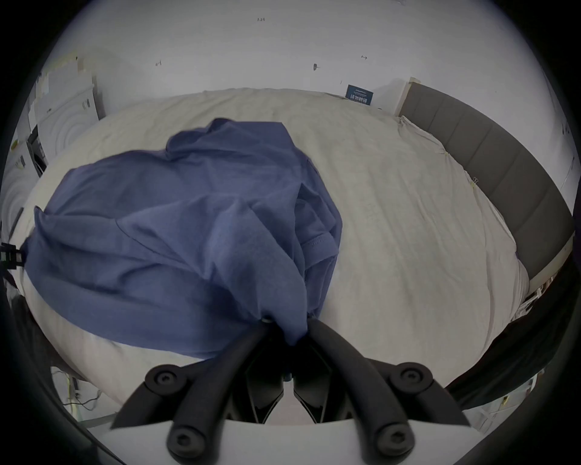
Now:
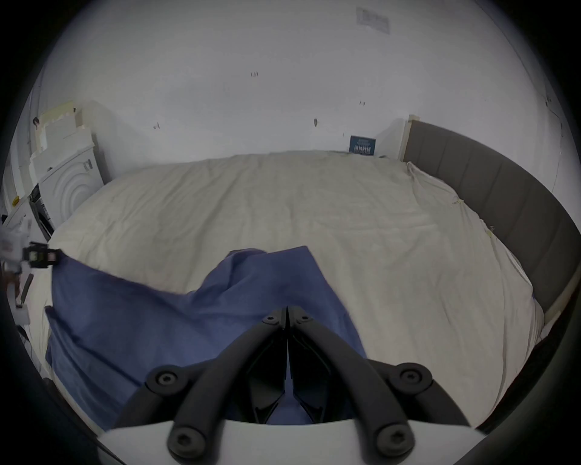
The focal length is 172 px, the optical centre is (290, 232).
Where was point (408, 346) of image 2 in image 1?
[378, 210]
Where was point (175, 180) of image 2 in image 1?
[173, 102]
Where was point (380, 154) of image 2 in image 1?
[376, 106]
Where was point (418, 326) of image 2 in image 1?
[388, 200]
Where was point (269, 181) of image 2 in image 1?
[261, 100]
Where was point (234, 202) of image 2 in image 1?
[225, 108]
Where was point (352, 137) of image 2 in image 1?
[350, 86]
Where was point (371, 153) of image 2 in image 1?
[367, 104]
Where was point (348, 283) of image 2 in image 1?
[317, 151]
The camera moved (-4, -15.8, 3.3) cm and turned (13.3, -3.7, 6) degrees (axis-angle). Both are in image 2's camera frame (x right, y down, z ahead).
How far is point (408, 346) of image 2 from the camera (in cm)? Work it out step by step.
In image 1: (378, 210)
Lens distortion: too large to triangulate
Depth by eye ≈ 17.4 cm
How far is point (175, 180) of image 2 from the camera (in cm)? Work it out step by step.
In image 1: (173, 102)
Lens distortion: too large to triangulate
Depth by eye ≈ 59.0 cm
